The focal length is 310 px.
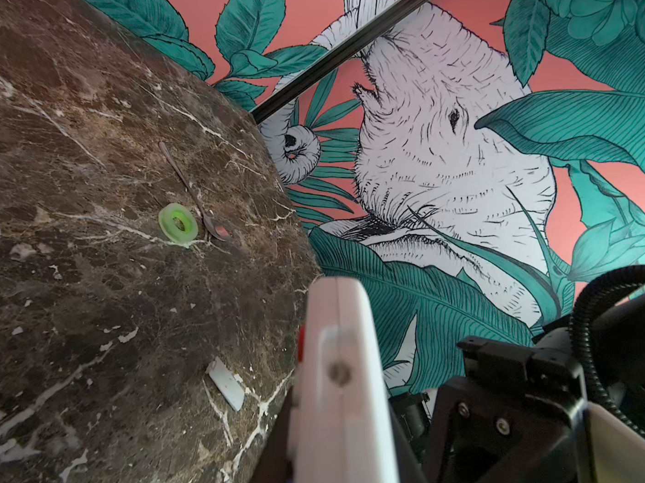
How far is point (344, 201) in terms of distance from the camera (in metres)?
0.873

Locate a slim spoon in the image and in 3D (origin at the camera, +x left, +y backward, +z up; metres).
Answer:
(192, 197), at (0.194, -0.468, 0.064)

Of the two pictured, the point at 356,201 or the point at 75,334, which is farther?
the point at 356,201

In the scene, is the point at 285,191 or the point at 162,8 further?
the point at 285,191

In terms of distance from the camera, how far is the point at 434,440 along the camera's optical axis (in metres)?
0.175

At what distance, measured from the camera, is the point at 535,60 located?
0.703 meters

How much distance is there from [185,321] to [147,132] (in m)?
0.262

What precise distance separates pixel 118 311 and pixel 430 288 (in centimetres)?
69.3

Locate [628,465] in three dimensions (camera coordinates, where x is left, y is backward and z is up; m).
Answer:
(-0.141, -0.143, -0.096)

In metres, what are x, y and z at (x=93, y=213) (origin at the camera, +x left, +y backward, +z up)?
(0.229, -0.316, 0.028)

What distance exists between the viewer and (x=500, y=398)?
0.558 feet

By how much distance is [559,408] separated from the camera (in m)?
0.147

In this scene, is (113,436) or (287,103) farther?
(287,103)

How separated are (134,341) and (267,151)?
64.7 cm

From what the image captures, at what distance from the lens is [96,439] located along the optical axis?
24.2 cm

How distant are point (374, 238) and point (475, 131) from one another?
0.364m

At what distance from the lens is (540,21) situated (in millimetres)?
696

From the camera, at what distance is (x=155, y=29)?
575 mm
